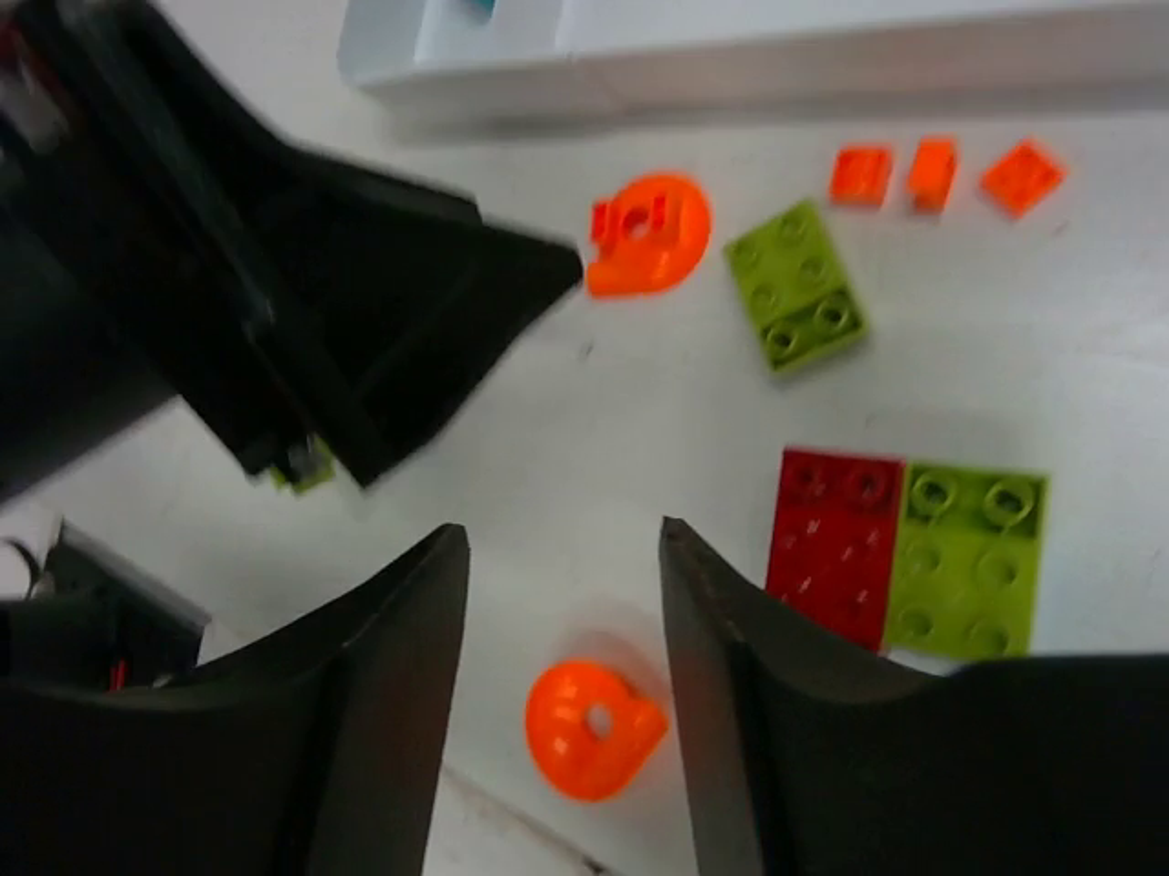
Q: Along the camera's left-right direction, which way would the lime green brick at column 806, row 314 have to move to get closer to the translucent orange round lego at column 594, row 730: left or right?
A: left
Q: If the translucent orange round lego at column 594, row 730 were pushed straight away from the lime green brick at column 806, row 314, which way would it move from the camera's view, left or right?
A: left
